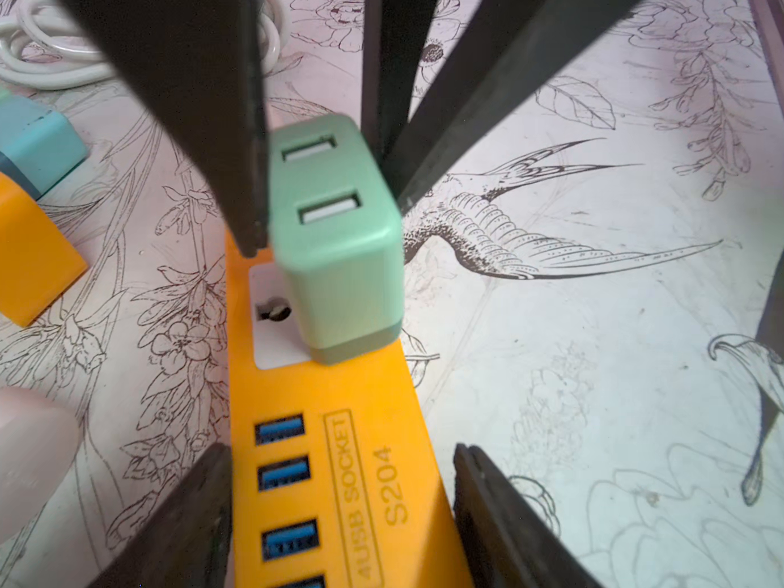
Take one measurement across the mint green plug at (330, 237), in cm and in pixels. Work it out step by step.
Real size ≈ 2.6 cm
Opposite edges: (274, 257), (400, 214)
Apparent size = sqrt((400 - 274)^2 + (257 - 214)^2) = 133 px
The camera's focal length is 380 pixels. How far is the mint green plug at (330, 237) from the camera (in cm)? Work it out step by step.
Depth = focal length * real size / apparent size = 380 * 2.6 / 133 = 7.4 cm
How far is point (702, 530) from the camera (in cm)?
10.6
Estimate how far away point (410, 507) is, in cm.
8.0
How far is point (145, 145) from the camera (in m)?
0.205
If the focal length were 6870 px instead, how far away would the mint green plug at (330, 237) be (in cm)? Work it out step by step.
Depth = focal length * real size / apparent size = 6870 * 2.6 / 133 = 134.3 cm
